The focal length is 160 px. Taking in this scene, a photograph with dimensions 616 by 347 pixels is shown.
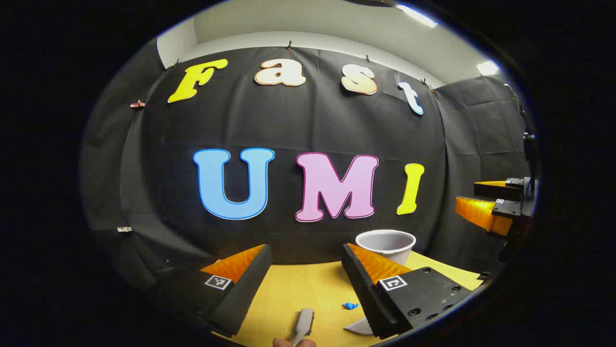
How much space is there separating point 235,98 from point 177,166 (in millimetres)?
389

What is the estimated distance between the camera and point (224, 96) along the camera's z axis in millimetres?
464

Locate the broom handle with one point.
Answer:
(304, 323)

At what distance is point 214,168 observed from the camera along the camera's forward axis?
489 millimetres

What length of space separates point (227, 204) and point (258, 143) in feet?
0.898

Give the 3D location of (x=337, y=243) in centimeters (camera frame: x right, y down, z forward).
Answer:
(13.3, 32.6, 60.2)

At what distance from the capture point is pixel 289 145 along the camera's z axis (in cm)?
52.8

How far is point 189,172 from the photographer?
477 mm

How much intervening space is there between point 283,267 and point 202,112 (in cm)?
84.4

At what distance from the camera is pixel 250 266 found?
0.091 m

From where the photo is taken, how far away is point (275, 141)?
52.0 centimetres

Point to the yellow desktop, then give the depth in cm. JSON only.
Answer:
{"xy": [298, 289], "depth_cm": 44.0}

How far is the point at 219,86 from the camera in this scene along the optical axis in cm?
45.2

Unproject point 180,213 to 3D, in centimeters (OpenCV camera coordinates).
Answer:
(-54.2, 17.5, 47.9)

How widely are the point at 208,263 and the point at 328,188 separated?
2.273 ft

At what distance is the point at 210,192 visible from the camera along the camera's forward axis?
0.491 metres
